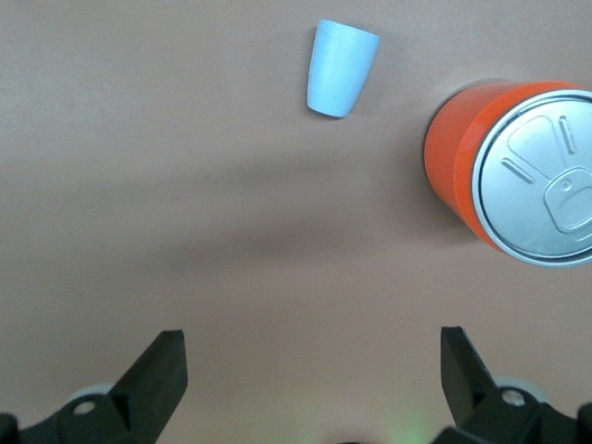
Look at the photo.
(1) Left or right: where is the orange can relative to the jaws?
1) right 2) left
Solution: 1)
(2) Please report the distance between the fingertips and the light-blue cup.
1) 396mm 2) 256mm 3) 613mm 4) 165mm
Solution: 1)
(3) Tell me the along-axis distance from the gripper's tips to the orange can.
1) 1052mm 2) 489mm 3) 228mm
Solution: 3)
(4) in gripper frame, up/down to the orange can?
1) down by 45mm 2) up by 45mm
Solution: 2)
